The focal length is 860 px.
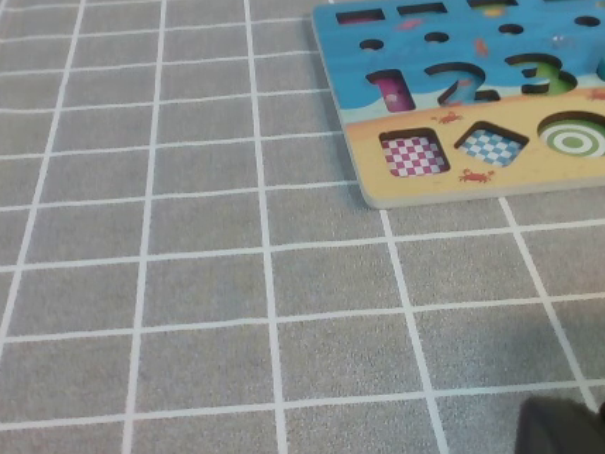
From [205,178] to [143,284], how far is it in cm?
7.5

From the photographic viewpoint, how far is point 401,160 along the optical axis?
38.2 cm

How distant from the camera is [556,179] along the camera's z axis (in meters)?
0.37

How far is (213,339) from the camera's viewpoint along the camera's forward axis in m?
0.31

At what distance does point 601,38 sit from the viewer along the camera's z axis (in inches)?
17.96

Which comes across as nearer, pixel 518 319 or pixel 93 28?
pixel 518 319

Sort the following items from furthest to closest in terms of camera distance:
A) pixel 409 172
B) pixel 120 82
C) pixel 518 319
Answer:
1. pixel 120 82
2. pixel 409 172
3. pixel 518 319

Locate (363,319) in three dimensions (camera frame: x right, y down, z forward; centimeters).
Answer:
(2.2, 3.4, 31.2)

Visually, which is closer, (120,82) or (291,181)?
(291,181)

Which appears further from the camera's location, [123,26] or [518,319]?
[123,26]

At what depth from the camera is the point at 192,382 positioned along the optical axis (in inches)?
11.54

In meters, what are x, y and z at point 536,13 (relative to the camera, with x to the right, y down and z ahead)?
(0.127, -0.116, 0.486)

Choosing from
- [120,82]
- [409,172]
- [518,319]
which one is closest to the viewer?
[518,319]

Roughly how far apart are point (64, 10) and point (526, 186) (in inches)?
12.97

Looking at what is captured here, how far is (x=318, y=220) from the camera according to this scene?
14.23 inches

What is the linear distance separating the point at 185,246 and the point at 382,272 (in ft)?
0.27

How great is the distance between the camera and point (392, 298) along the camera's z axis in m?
0.32

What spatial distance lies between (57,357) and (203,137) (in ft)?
0.50

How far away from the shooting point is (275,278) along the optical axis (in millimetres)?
334

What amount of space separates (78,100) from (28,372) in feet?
0.65

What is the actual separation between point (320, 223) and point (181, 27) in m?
0.21

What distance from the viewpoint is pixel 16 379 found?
0.30m

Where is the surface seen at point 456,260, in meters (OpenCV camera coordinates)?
(0.059, 0.013, 0.335)
